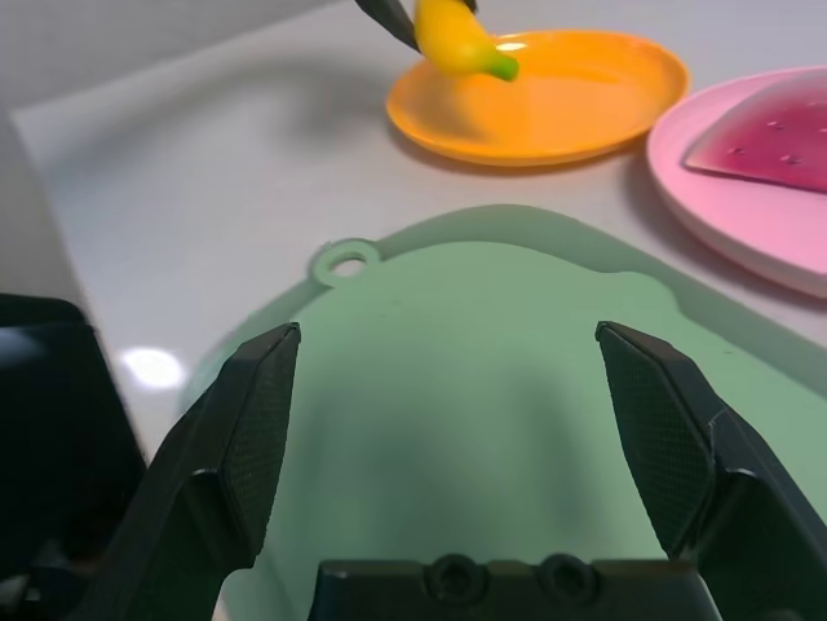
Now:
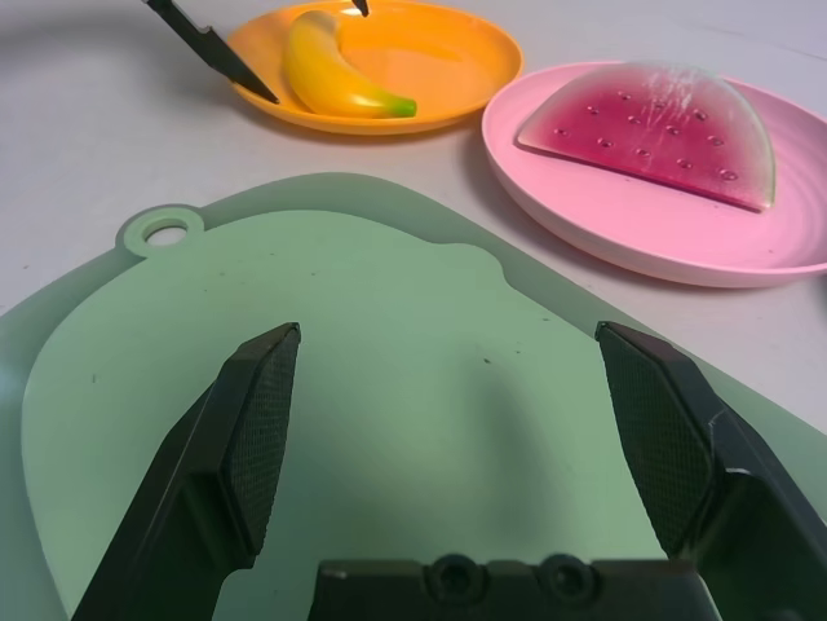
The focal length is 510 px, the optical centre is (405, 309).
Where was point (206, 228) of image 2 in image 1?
[381, 260]
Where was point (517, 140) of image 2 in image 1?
[686, 162]
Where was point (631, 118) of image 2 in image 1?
[823, 130]
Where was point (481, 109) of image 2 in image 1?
[645, 132]
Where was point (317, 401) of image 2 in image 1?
[489, 422]
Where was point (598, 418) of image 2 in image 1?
[794, 460]
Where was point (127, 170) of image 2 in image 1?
[313, 209]
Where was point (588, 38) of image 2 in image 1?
[768, 42]
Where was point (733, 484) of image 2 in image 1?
on the gripper
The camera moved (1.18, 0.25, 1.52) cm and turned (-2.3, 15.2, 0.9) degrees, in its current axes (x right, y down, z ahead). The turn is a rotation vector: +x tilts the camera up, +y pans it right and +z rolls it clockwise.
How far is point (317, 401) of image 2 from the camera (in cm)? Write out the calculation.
Match in image 1: (489, 422)
Lens distortion: small
Without the rotation = (489, 422) rotated by (2.3, -15.2, -0.9) degrees = (354, 399)
Shift in x = 354 - 317 = 37 px
Pixels from centre = 354 - 405 = -51 px
Depth = (focal length · move right - pixels from centre · move ahead) / shift = (510 · 1.18 - (-51) · 1.52) / 37 = (601.8 - (-77.52)) / 37 = 679.32 / 37 = 18.4 cm
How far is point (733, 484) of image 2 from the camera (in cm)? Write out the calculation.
Match in image 1: it moves with the camera, so can't triangulate
Depth by eye ≈ 7.6 cm
